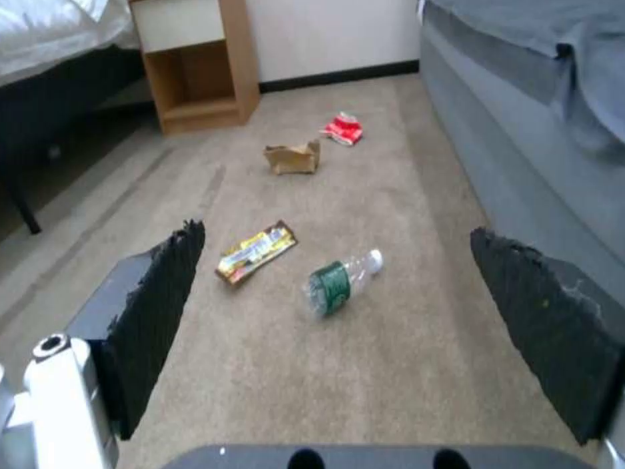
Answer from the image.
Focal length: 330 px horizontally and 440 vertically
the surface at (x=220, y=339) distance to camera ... 60.4cm
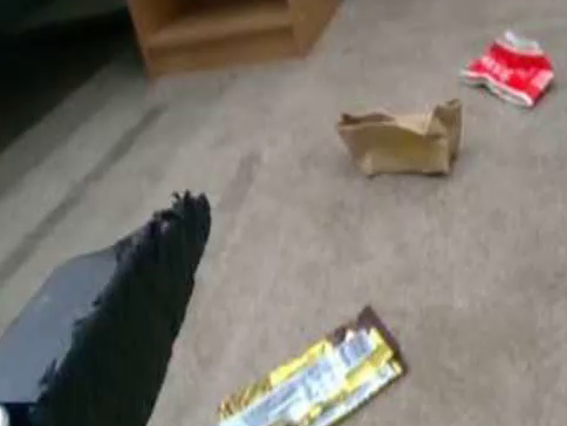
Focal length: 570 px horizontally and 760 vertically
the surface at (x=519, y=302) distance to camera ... 56.6cm
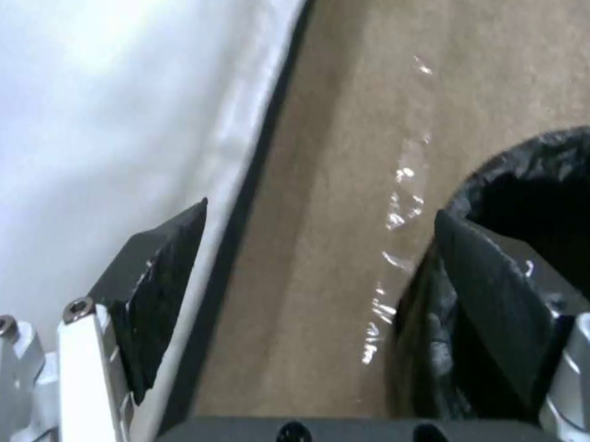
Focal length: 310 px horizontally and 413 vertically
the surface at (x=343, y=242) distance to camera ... 48.0cm
